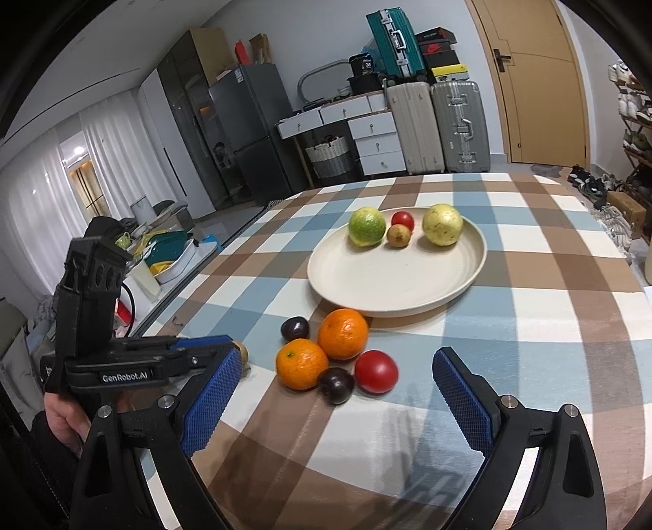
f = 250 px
**Question:** Find the distance between the plate at (397, 265) and the round table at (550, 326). Answer in millimeters. No need to be exact. Just the number.
**Answer:** 175

**Question:** Judging by the image, how wide do you think the tomato is, in millimeters? No need to be exact. Just the number.
**Answer:** 31

**Question:** I need to know which is nearer the camera, the round table or the plate.
**Answer:** round table

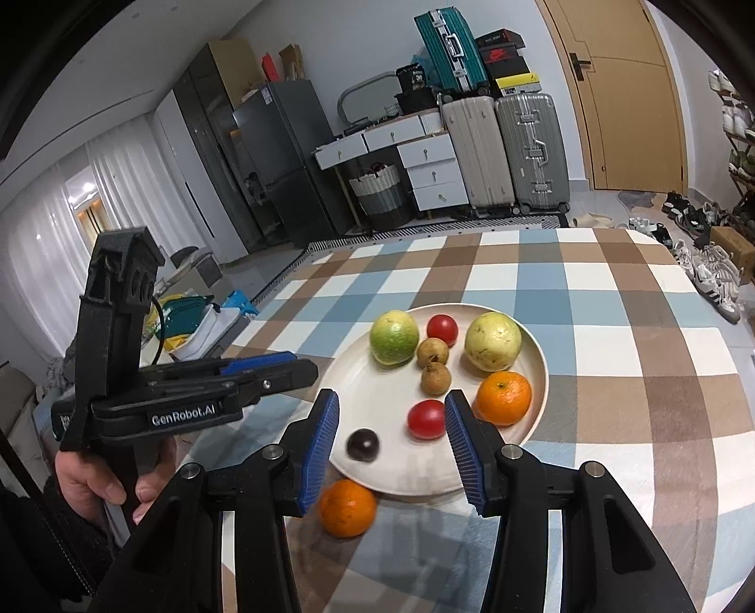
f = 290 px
**Question:** Find the distance between the pale yellow fruit at (493, 341) and the loose orange at (348, 507). Answer in millimeters. No need to be exact. Just the number.
**Answer:** 156

**Question:** I need to know which is nearer the camera, the plate orange at (504, 397) or the green-yellow fruit at (394, 337).
**Answer:** plate orange

